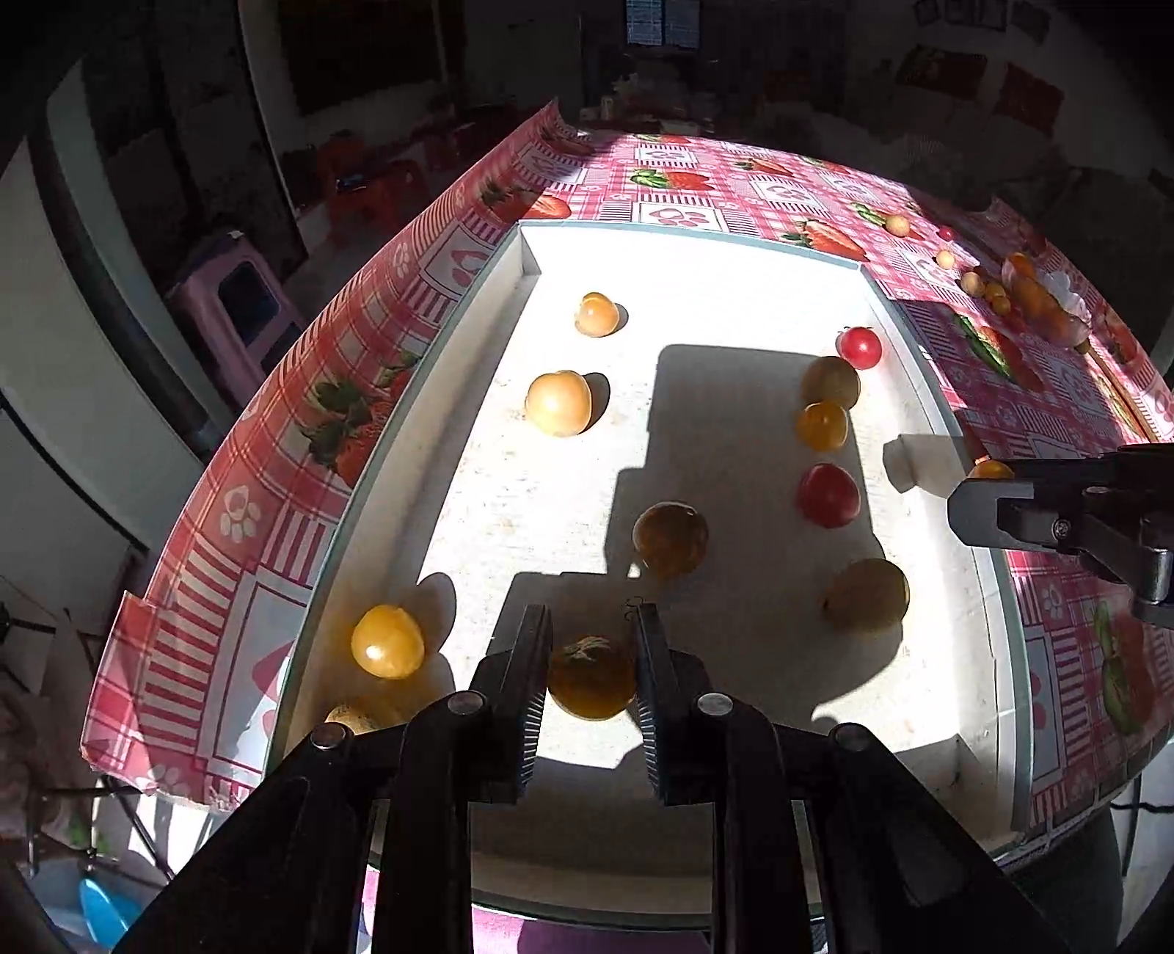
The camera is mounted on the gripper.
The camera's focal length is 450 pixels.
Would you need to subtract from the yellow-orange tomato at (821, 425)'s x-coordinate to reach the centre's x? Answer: yes
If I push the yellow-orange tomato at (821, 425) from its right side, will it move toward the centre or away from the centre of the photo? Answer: toward the centre
